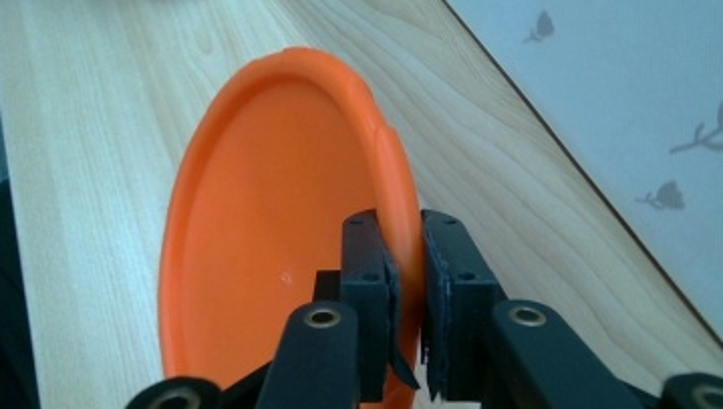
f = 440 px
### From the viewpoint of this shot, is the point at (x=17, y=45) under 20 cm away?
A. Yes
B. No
B.

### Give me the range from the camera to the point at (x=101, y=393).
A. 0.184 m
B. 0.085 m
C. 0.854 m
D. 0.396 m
A.

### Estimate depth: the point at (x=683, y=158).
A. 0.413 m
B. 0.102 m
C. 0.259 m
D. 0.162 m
D.

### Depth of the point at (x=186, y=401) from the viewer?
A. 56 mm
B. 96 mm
A.

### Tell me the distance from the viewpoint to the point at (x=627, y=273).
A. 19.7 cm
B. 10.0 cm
A.

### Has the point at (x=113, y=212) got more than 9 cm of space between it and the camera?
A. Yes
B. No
A.

